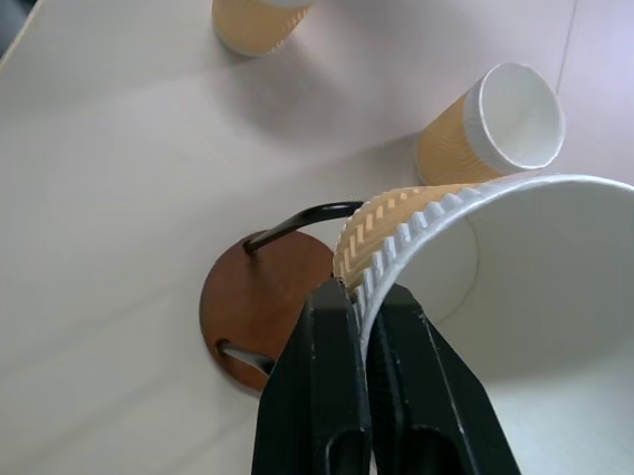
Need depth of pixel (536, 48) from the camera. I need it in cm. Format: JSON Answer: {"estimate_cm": 44.4}
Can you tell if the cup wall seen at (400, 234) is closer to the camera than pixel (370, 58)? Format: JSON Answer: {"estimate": true}
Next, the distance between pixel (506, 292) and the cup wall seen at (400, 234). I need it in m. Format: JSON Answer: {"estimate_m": 0.073}
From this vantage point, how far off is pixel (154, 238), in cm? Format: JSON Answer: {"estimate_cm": 27.2}
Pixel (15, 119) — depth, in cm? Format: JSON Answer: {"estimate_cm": 25.1}
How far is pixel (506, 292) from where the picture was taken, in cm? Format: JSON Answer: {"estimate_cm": 13.1}
